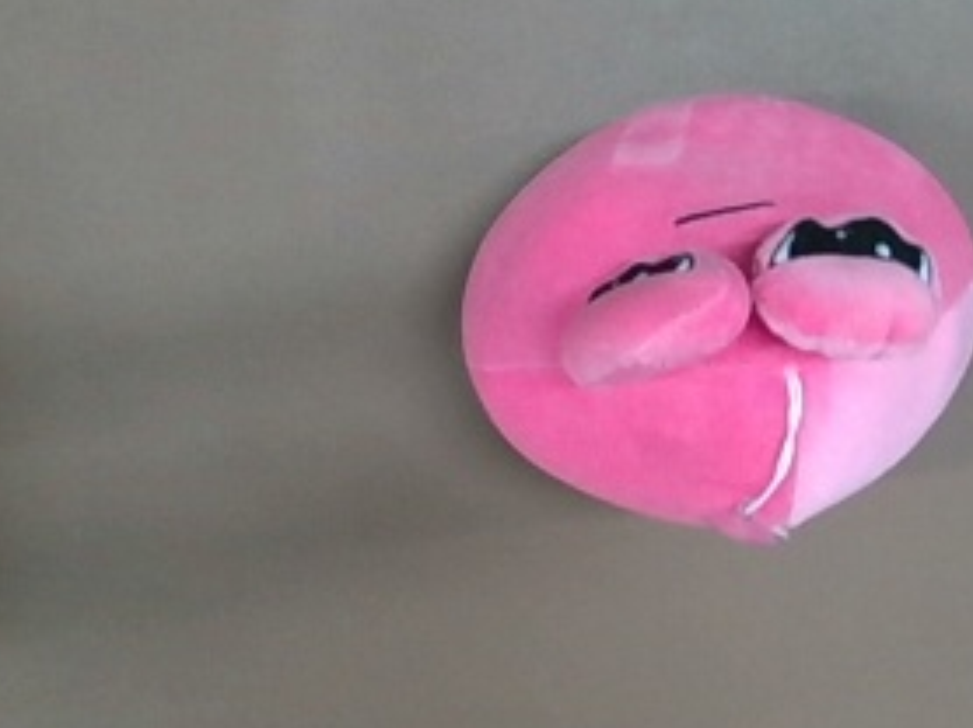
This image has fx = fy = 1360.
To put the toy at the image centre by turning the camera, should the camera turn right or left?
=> right
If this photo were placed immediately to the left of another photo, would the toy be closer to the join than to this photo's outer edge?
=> yes
